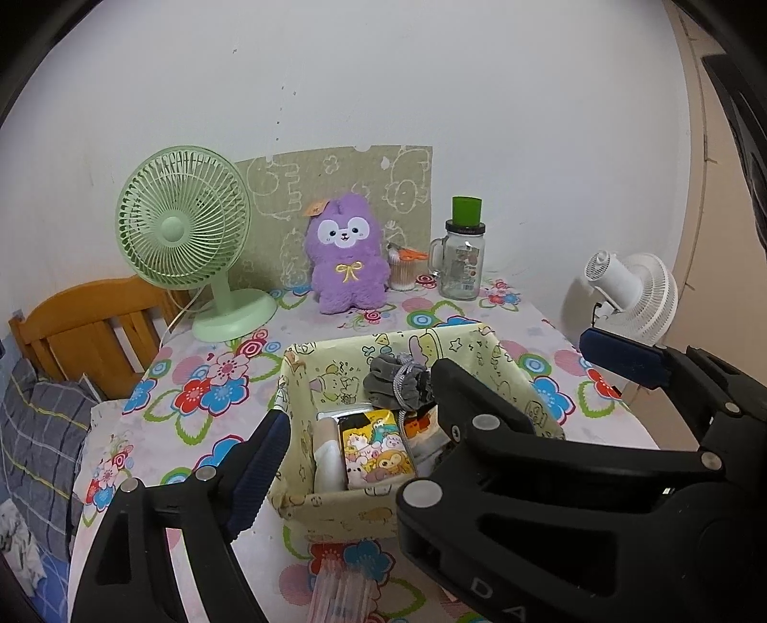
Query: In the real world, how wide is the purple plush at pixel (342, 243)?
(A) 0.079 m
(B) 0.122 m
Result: (B)
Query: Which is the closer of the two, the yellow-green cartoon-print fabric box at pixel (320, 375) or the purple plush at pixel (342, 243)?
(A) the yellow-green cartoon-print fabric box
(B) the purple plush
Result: (A)
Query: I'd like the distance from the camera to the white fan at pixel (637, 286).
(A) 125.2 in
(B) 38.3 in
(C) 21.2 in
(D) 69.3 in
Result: (C)
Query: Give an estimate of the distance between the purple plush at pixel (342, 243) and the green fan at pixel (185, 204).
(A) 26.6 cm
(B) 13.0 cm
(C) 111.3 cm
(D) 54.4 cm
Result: (A)
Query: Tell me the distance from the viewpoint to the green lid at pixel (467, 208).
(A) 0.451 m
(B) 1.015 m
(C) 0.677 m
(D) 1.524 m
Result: (A)
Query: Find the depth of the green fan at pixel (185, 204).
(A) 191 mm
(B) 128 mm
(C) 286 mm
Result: (C)
